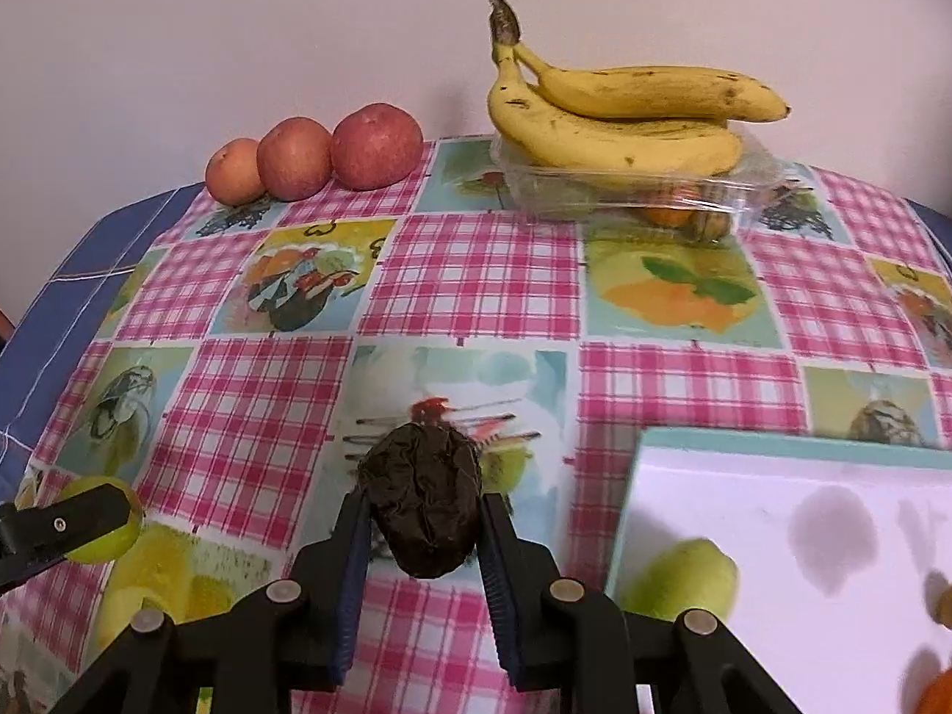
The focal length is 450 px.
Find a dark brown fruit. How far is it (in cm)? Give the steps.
Pixel: (422, 474)
Edges: (374, 519), (480, 476)
Size in the image = √((480 − 374)² + (519 − 476)²) = 114 px
Actual size ≈ 3.1 cm
Depth = focal length × actual size ÷ size in the image = 450 × 3.1 ÷ 114 = 12.2 cm
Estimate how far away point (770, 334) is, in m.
0.184
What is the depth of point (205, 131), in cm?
42.0
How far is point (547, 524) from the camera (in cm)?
17.5
